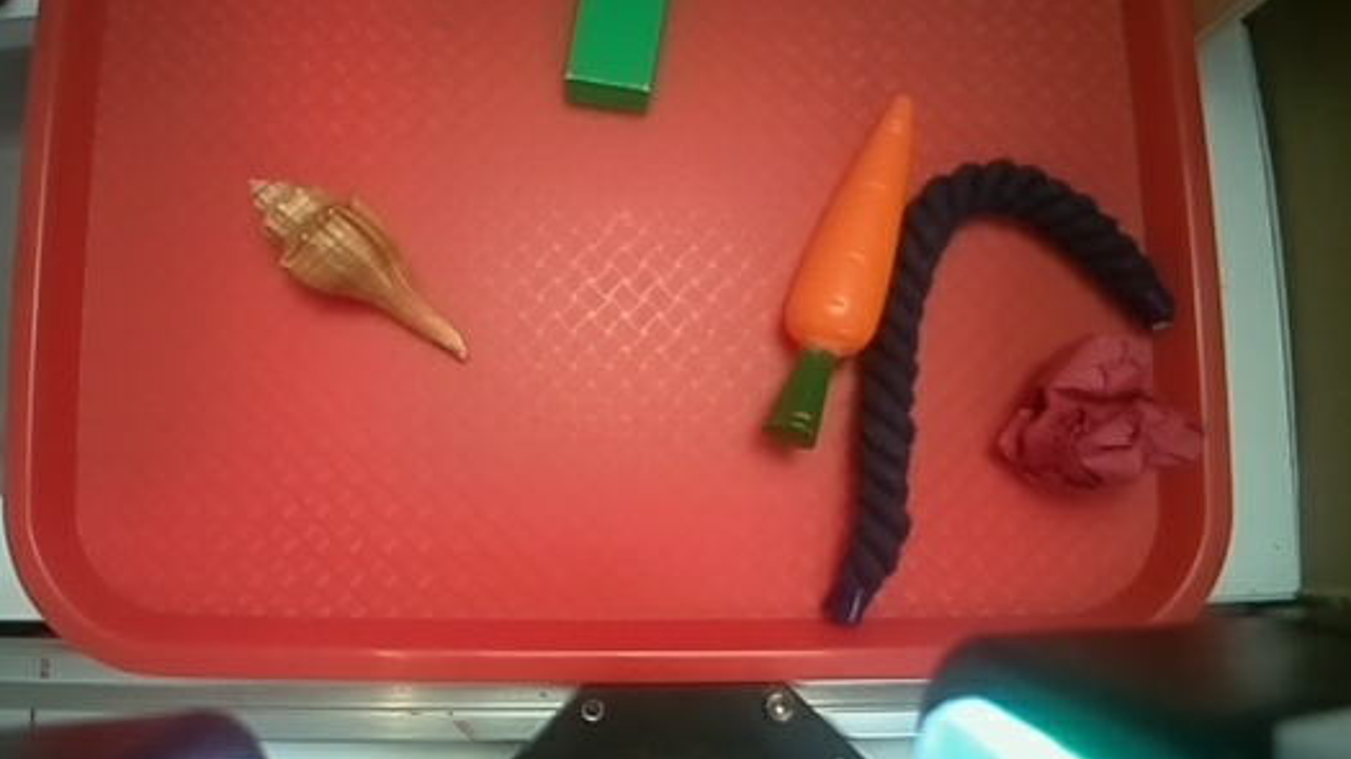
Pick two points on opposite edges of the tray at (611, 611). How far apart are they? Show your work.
Actual size: about 40.9 cm
Opposite edges: (19, 258), (1210, 258)
Size in the image = 1210 - 19 = 1191 px
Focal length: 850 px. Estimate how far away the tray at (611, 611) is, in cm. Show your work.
Depth = focal length * actual size / size in the image = 850 * 40.9 / 1191 = 29.2 cm
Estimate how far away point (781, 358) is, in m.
0.291
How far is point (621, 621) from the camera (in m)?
0.285
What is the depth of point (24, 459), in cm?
27.0
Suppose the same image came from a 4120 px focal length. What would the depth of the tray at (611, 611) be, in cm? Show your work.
Depth = focal length * actual size / size in the image = 4120 * 40.9 / 1191 = 141.5 cm
